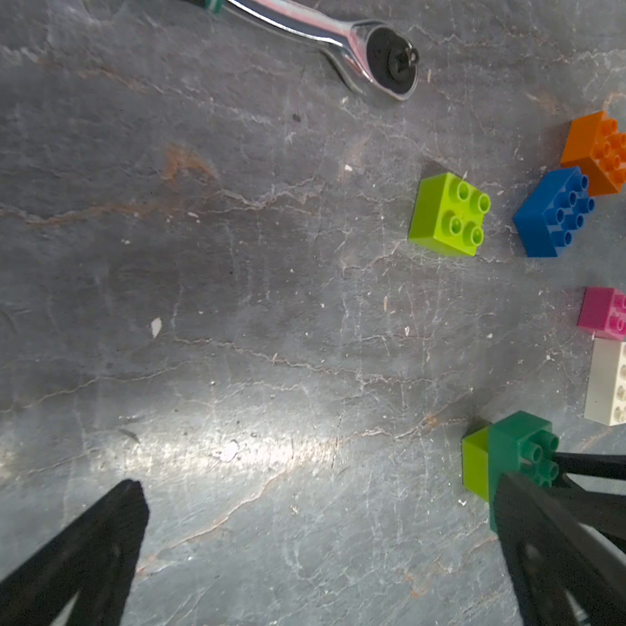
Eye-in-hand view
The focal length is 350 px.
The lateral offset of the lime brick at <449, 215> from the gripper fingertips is 7 centimeters to the right.
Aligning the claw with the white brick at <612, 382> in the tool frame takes 24 centimeters to the right and 9 centimeters down.
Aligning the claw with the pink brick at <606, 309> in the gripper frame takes 22 centimeters to the right and 3 centimeters down.
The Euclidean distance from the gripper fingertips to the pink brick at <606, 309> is 28 centimeters.
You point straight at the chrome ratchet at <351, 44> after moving 1 centimeter to the right and 11 centimeters up.
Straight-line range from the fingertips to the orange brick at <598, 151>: 27 centimeters.
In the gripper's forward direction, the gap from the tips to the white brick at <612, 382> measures 16 centimeters.
